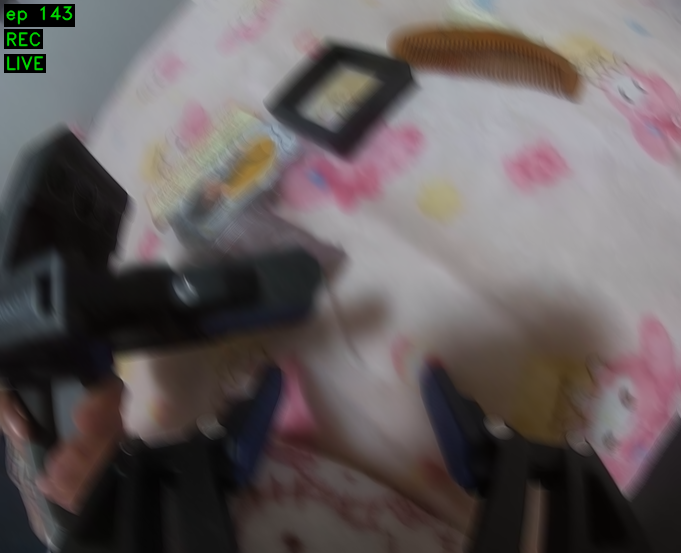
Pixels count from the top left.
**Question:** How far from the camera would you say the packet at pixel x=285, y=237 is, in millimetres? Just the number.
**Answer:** 146

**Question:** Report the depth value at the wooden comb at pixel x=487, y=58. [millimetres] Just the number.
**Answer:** 124

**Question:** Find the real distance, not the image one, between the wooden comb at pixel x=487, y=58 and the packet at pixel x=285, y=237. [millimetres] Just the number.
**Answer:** 158

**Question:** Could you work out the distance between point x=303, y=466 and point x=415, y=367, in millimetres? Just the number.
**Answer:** 66

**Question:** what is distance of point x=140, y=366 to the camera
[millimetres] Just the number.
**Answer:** 211

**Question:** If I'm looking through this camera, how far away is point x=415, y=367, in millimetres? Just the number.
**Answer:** 120

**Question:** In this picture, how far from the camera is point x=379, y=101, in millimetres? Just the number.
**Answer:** 140

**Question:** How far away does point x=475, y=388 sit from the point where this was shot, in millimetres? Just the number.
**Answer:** 108

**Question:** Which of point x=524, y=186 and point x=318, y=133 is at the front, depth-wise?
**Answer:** point x=524, y=186

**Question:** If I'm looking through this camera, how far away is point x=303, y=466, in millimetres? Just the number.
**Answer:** 108

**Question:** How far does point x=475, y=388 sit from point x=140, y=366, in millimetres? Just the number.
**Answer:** 258

